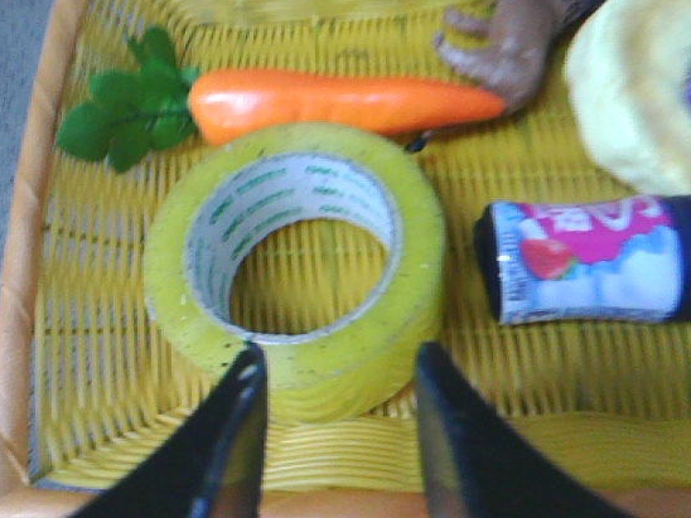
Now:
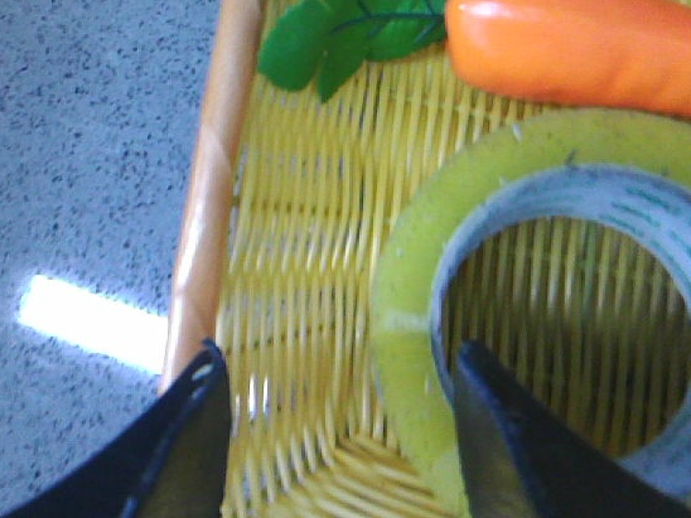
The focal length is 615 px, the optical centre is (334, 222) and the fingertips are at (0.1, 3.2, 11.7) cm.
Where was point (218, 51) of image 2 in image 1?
[26, 134]
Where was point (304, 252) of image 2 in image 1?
[114, 272]
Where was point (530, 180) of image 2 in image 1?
[240, 170]
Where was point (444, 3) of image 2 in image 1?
[187, 100]
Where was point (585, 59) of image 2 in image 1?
[277, 111]
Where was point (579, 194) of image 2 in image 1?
[289, 187]
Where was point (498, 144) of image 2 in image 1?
[217, 156]
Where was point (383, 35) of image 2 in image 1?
[157, 130]
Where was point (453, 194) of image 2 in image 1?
[192, 189]
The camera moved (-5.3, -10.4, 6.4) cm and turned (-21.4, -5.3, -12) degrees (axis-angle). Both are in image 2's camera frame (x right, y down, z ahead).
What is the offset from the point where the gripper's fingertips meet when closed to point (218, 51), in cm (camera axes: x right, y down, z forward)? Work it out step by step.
Match in image 1: (26, 134)
Lens distortion: small
With the camera's turn undone = (26, 134) rotated by (21.4, 5.3, 12) degrees = (106, -183)
Shift in y = -183 - 51 = -234 px
Pixels from centre = -183 - 222 = -405 px
Depth = (focal length * move down - pixels from centre * move ahead) / shift = (615 * (-10.4) - (-405) * 6.4) / (-234) = (-6396 - (-2592)) / (-234) = -3804 / (-234) = 16.3 cm
Right of the camera = (x - centre x) * depth / focal length = (218 - 334) * 16.3 / 615 = -3.1 cm
Down from the camera = (y - centre y) * depth / focal length = (51 - 222) * 16.3 / 615 = -4.5 cm
Offset = (right, down, depth) - fingertips = (-3.1, -4.5, 16.3) - (0.1, 3.2, 11.7) = (-3.2, -7.7, 4.6) cm
Between the fingers? no
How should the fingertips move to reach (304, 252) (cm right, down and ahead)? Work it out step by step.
Match in image 1: (114, 272)
Lens distortion: small
With the camera's turn undone = (114, 272) rotated by (21.4, 5.3, 12) degrees = (186, -3)
Shift in y = -3 - 252 = -255 px
Pixels from centre = -3 - 222 = -225 px
Depth = (focal length * move down - pixels from centre * move ahead) / shift = (615 * (-10.4) - (-225) * 6.4) / (-255) = (-6396 - (-1440)) / (-255) = -4956 / (-255) = 19.4 cm
Right of the camera = (x - centre x) * depth / focal length = (304 - 334) * 19.4 / 615 = -0.9 cm
Down from the camera = (y - centre y) * depth / focal length = (252 - 222) * 19.4 / 615 = 0.9 cm
Offset = (right, down, depth) - fingertips = (-0.9, 0.9, 19.4) - (0.1, 3.2, 11.7) = (-1.0, -2.3, 7.7) cm
Between the fingers? no
